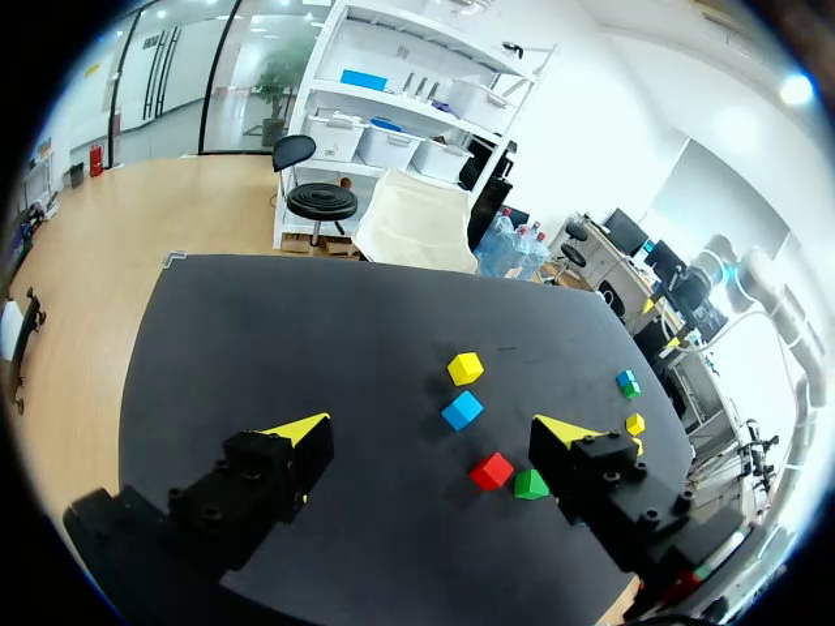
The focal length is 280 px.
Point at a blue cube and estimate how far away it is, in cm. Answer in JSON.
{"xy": [465, 407], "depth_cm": 29.6}
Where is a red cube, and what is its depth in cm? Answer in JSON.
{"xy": [493, 470], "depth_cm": 25.2}
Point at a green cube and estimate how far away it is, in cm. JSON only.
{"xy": [531, 488], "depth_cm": 25.1}
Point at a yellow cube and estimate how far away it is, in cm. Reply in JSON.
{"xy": [465, 368], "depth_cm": 33.6}
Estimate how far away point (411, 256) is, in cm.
123.6
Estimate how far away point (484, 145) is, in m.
1.554
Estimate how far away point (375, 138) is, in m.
1.147
